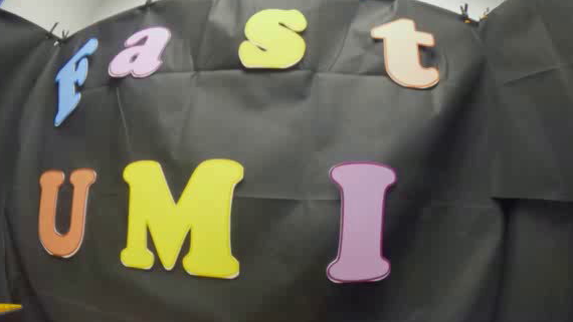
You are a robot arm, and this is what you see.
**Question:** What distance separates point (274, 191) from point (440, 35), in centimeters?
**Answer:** 74.8 centimeters

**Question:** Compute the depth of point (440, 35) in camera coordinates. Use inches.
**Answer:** 35.2 inches

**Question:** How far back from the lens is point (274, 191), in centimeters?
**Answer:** 75.2 centimeters

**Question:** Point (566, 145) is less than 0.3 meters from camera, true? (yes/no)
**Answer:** no

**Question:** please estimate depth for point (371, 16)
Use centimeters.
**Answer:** 91.9 centimeters

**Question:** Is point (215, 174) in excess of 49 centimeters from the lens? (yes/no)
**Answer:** yes

